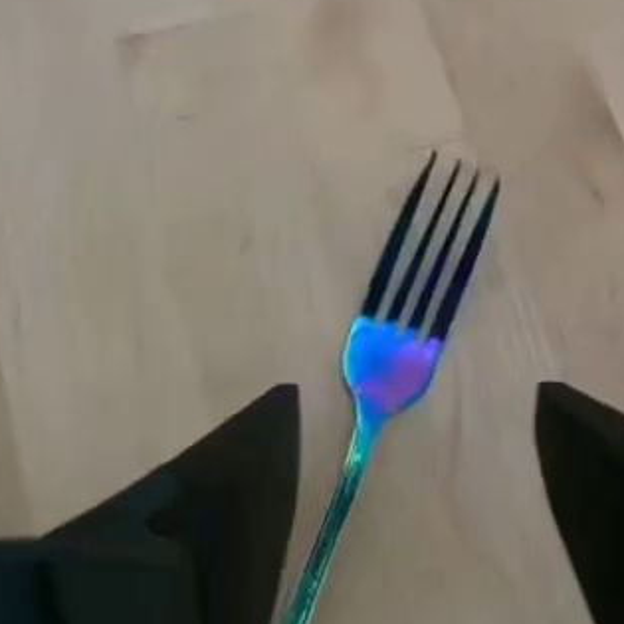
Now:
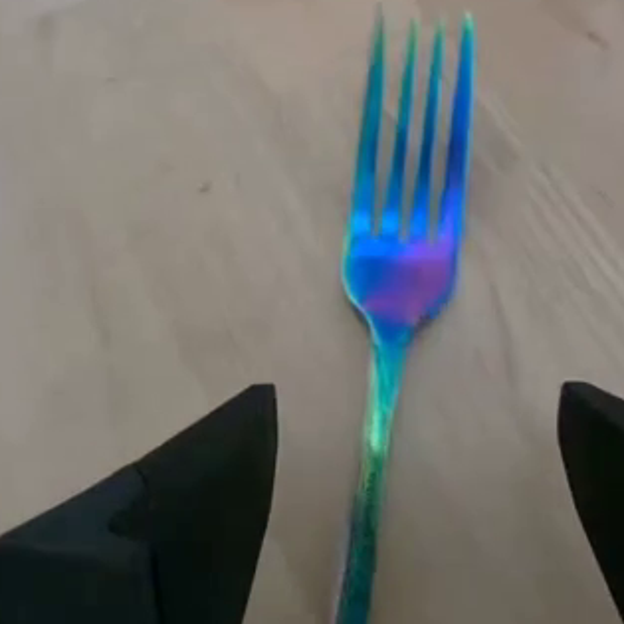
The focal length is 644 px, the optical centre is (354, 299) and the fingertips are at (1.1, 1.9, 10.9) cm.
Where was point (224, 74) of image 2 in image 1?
[284, 142]
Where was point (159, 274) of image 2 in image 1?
[192, 315]
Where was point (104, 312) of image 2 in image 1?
[141, 338]
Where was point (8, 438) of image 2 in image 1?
[52, 433]
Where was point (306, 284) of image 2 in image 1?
[312, 353]
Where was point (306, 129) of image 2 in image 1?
[341, 213]
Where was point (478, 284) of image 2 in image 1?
[447, 386]
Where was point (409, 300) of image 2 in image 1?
[392, 390]
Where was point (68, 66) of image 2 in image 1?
[144, 91]
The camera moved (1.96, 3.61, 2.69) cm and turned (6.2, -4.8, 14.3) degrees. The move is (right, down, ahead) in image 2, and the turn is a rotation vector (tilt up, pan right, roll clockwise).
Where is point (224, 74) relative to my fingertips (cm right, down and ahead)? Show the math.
Match in image 1: (284, 142)
Lens distortion: small
Corrected for the turn = (284, 142) rotated by (-6.2, 4.8, -14.3) degrees = (311, 229)
Shift in y = 229 - 74 = 155 px
Pixels from centre = 229 - 299 = -70 px
Depth = (focal length * move down - pixels from centre * move ahead) / shift = (644 * 3.61 - (-70) * 2.69) / 155 = (2324.84 - (-188.3)) / 155 = 2513.14 / 155 = 16.2 cm
Right of the camera = (x - centre x) * depth / focal length = (224 - 354) * 16.2 / 644 = -3.3 cm
Down from the camera = (y - centre y) * depth / focal length = (74 - 299) * 16.2 / 644 = -5.7 cm
Offset = (right, down, depth) - fingertips = (-3.3, -5.7, 16.2) - (1.1, 1.9, 10.9) = (-4.4, -7.6, 5.3) cm
Between the fingers? no
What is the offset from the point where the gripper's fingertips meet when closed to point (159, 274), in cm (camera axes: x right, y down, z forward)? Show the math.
Match in image 1: (192, 315)
Lens distortion: small
Corrected for the turn = (192, 315) rotated by (-6.2, 4.8, -14.3) degrees = (264, 416)
Shift in y = 416 - 274 = 142 px
Pixels from centre = 416 - 299 = 117 px
Depth = (focal length * move down - pixels from centre * move ahead) / shift = (644 * 3.61 - 117 * 2.69) / 142 = (2324.84 - 314.73) / 142 = 2010.11 / 142 = 14.2 cm
Right of the camera = (x - centre x) * depth / focal length = (159 - 354) * 14.2 / 644 = -4.3 cm
Down from the camera = (y - centre y) * depth / focal length = (274 - 299) * 14.2 / 644 = -0.6 cm
Offset = (right, down, depth) - fingertips = (-4.3, -0.6, 14.2) - (1.1, 1.9, 10.9) = (-5.4, -2.5, 3.3) cm
Between the fingers? no
